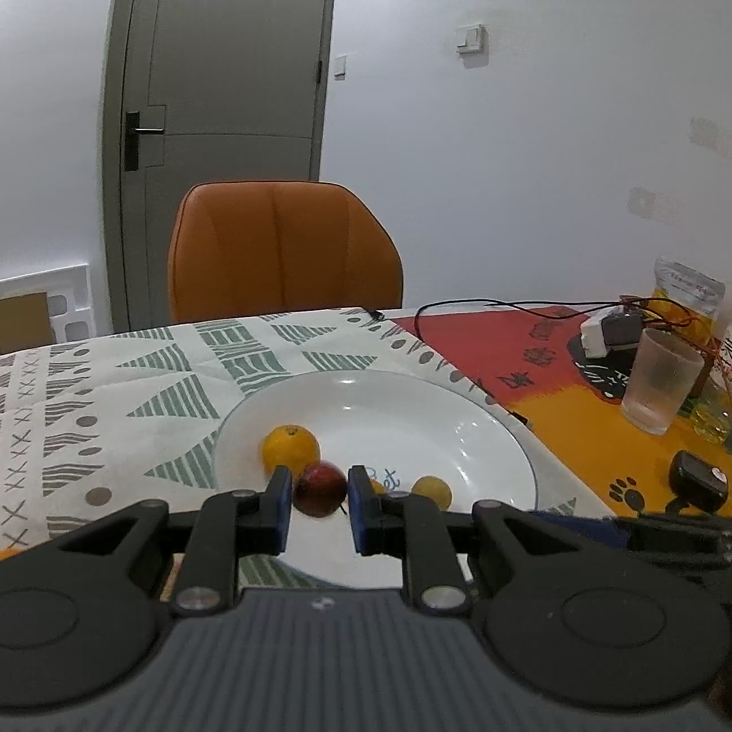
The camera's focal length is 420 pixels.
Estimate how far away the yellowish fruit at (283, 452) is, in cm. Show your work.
Real size: about 3.8 cm
Edge pixels: (261, 452), (320, 452)
Size in the image = 320 - 261 = 59 px
Depth = focal length * real size / size in the image = 420 * 3.8 / 59 = 27.1 cm
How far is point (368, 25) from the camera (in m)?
1.115
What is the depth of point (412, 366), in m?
0.424
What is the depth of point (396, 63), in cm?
106.2
